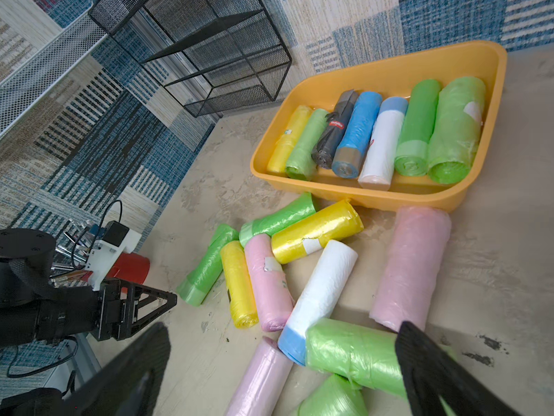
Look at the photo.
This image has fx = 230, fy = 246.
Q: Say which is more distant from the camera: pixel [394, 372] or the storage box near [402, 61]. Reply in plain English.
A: Between pixel [394, 372] and the storage box near [402, 61], the one lying at greater depth is the storage box near [402, 61].
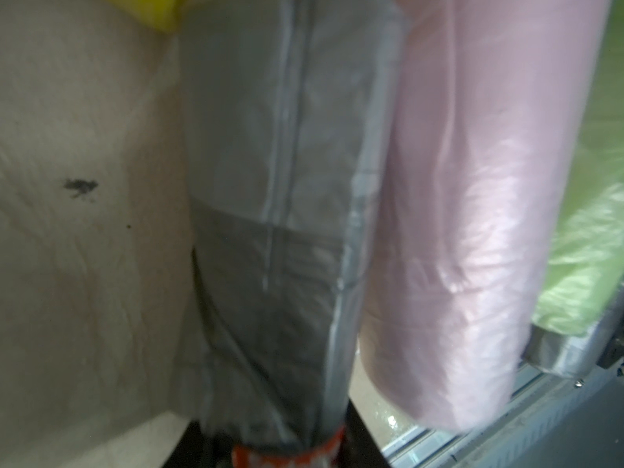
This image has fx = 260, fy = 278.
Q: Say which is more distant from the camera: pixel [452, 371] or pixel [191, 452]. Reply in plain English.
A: Between pixel [452, 371] and pixel [191, 452], the one lying at greater depth is pixel [452, 371].
